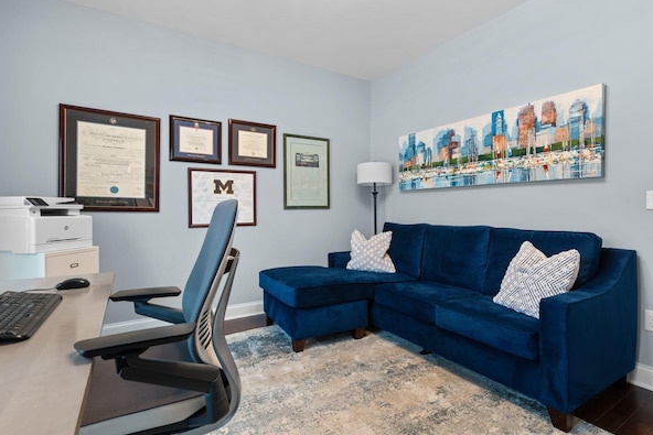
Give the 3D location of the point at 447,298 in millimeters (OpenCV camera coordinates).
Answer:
(827, 559, 2330)

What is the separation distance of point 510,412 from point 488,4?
2821mm

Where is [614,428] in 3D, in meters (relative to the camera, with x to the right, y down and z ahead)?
(1.39, 1.02, 1.66)

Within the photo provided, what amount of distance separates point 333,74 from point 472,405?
11.1ft

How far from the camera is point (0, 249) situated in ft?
6.49

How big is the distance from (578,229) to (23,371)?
288 centimetres

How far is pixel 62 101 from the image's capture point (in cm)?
252

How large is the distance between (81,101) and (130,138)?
42 centimetres

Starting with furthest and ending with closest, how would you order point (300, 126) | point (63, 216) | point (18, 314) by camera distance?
point (300, 126) > point (63, 216) > point (18, 314)

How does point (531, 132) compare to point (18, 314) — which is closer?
point (18, 314)

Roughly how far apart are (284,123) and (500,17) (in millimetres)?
2130

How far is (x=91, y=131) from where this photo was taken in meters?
2.62

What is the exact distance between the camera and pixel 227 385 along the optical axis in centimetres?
103

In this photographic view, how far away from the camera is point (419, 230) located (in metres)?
3.19

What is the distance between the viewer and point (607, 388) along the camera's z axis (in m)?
1.98

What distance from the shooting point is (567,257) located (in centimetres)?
190

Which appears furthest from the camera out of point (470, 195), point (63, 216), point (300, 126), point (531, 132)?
point (300, 126)

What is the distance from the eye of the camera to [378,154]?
158 inches

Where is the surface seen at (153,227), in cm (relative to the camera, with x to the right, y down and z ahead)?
(-149, 8, 289)

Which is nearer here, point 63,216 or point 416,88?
point 63,216

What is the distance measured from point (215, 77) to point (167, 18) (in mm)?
583

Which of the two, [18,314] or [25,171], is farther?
[25,171]

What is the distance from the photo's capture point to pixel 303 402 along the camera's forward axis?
1870 millimetres
